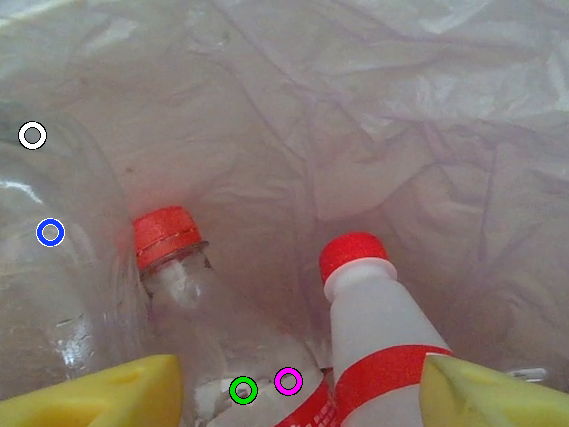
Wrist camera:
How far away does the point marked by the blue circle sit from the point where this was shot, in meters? 0.131 metres
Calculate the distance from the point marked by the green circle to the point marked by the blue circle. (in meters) 0.076 metres
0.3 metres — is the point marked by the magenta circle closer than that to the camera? yes
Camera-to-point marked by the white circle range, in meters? 0.123 metres
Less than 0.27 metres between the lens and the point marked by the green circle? yes
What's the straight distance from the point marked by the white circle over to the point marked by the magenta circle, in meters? 0.106 metres
